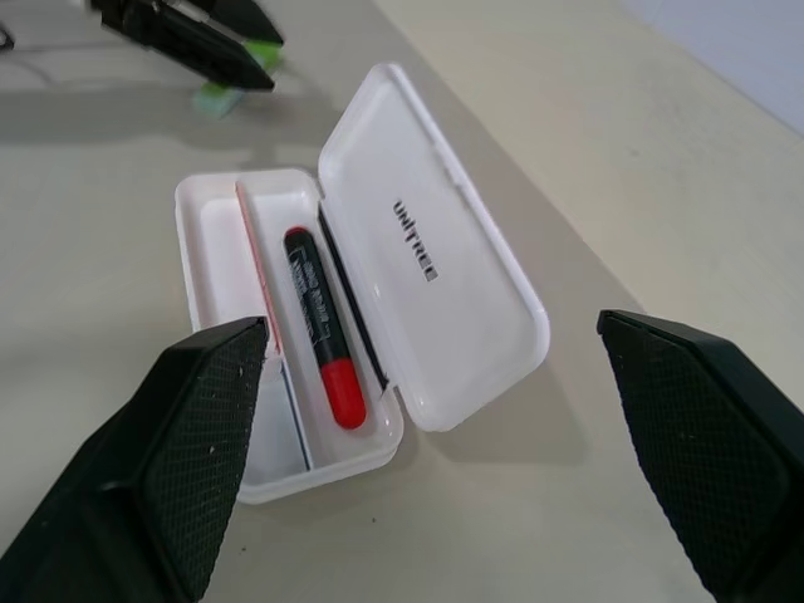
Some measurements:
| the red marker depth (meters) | 0.251 |
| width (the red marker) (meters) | 0.017 |
